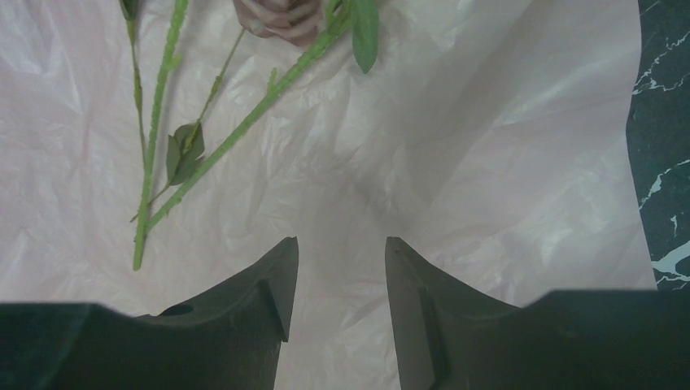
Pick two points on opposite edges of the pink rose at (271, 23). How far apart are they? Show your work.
Real size ≈ 3.8 cm
Edge pixels: (240, 23), (317, 23)
Size in pixels = 317 - 240 = 77 px
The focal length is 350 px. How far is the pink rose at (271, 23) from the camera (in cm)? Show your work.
Distance = focal length × real size / size in pixels = 350 × 3.8 / 77 = 17.3 cm
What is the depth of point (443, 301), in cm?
7.6
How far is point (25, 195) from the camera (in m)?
0.31
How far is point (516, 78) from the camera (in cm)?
17.5
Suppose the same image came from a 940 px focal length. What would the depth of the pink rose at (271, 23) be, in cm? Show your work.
Distance = focal length × real size / size in pixels = 940 × 3.8 / 77 = 46.4 cm
